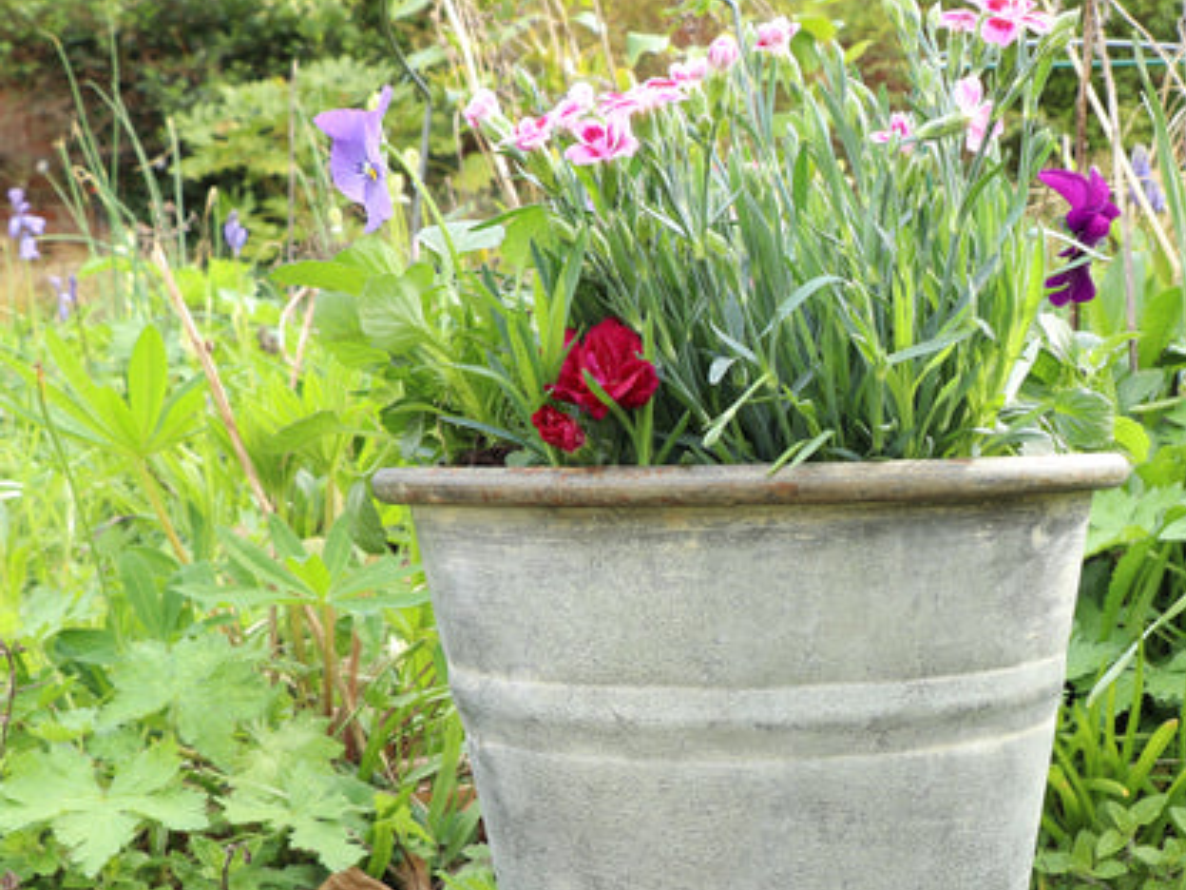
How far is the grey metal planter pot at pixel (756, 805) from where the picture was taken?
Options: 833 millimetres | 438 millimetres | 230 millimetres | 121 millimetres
833 millimetres
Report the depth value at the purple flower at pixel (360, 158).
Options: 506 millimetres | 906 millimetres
906 millimetres
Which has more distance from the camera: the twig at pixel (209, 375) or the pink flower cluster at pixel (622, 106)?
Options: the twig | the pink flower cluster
the twig
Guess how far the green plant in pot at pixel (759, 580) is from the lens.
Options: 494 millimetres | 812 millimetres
812 millimetres
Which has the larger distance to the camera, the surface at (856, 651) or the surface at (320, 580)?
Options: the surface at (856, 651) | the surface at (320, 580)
the surface at (320, 580)
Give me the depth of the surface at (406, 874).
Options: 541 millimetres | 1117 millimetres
1117 millimetres
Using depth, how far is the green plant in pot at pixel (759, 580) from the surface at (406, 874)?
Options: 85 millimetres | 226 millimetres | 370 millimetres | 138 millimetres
370 millimetres
